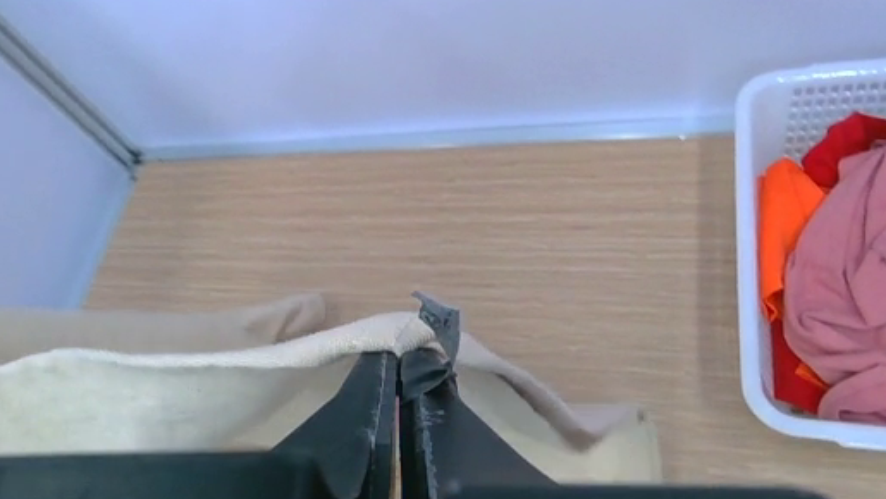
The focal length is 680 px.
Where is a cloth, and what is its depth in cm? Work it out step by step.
Pixel: (859, 131)
Endpoints: (808, 176), (878, 117)
Size in the image = √((878 - 808)² + (176 - 117)²) = 92 px
Physical size ≈ 8.2 cm
Depth = focal length × physical size / size in the image = 680 × 8.2 / 92 = 60.6 cm
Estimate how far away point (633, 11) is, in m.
0.655
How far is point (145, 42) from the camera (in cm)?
83.2
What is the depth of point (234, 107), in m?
0.918
